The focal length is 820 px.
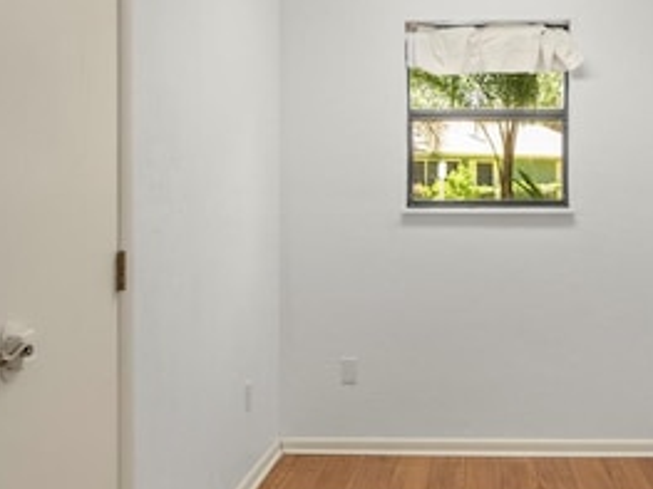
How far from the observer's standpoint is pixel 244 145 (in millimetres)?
3761

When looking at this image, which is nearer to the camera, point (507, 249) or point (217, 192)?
point (217, 192)

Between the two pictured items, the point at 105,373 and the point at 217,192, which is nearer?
the point at 105,373

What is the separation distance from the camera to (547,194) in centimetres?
421

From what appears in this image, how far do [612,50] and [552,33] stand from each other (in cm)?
32

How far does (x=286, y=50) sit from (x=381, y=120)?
595 mm

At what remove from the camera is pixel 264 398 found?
4.05m

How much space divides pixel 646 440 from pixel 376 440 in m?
1.41

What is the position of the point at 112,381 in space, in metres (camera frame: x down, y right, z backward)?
(0.38, -0.57, -2.38)

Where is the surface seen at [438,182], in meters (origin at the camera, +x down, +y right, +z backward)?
(-0.32, 0.60, -4.35)

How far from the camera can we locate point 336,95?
438 centimetres

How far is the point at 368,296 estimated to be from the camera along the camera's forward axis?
4.31 m

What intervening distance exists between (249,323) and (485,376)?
1253 mm

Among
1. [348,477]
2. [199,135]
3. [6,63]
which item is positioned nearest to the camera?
[6,63]

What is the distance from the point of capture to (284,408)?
4370 mm

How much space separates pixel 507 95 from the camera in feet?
14.0

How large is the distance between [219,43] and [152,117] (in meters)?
0.82

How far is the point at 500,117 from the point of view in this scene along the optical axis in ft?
14.1

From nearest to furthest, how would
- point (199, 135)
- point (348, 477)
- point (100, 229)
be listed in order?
point (100, 229)
point (199, 135)
point (348, 477)

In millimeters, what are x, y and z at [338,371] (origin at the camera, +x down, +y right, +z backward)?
(665, 77, -4325)

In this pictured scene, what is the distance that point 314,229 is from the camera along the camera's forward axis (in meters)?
4.37

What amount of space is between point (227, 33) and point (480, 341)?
1.91 meters
